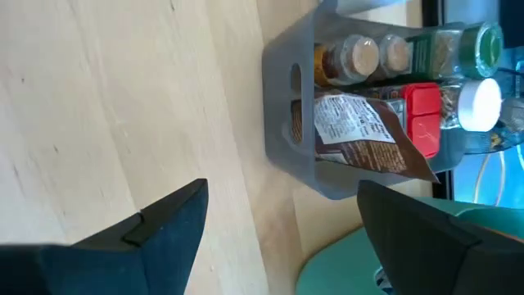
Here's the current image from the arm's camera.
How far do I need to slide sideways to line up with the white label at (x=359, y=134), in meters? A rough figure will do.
Right 0.06 meters.
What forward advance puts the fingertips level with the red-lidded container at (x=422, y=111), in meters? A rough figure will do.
0.12 meters.
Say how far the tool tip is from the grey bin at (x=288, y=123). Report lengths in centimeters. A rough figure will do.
10 centimeters.
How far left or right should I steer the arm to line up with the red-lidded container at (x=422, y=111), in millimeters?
Right 123 millimeters.
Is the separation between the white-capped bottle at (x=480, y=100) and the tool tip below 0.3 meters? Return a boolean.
True
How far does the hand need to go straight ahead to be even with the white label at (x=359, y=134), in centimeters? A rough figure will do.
9 centimeters.
